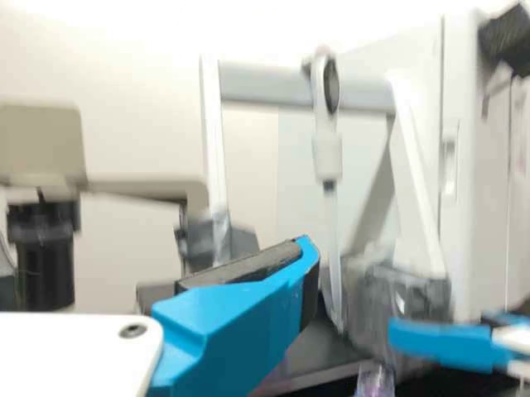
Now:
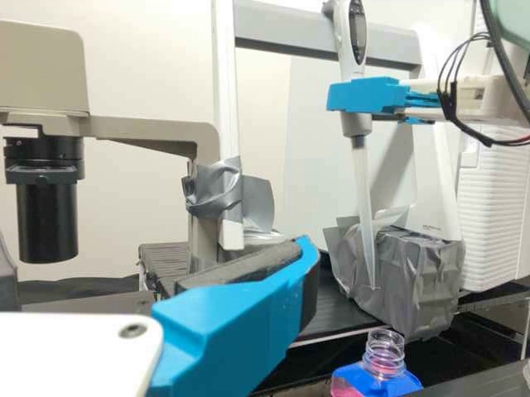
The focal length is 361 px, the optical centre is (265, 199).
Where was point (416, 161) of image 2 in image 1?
[397, 201]
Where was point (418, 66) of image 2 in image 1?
[393, 112]
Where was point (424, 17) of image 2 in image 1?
[397, 68]
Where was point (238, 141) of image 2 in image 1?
[226, 193]
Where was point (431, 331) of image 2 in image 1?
[425, 367]
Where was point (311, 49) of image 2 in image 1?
[292, 103]
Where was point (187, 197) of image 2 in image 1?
[179, 248]
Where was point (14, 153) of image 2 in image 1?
[15, 217]
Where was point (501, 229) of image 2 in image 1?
[485, 263]
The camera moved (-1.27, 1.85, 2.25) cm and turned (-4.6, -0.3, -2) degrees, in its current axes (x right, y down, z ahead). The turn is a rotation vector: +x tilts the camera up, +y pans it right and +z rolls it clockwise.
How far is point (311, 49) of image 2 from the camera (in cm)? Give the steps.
Match in image 1: (292, 103)
Lens distortion: small
With the camera's turn undone = (292, 103) rotated by (4.6, 0.3, 2) degrees = (299, 72)
Disparity in y = 72 - 49 = 23 px
Pixels from centre = 72 - 199 = -127 px
Depth = (focal length · move down - pixels from centre · move ahead) / disparity = (361 · 1.85 - (-127) · 2.25) / 23 = (667.85 - (-285.75)) / 23 = 953.6 / 23 = 41.5 cm
